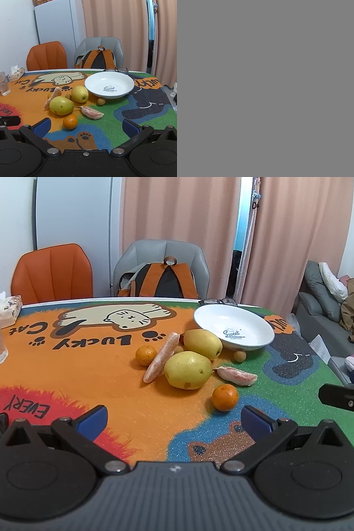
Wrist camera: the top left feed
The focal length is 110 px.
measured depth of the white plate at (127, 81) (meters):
0.462
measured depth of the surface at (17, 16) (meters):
0.832
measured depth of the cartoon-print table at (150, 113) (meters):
0.326
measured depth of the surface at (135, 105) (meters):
0.367
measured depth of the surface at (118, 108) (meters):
0.364
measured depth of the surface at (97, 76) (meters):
0.515
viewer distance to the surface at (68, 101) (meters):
0.344
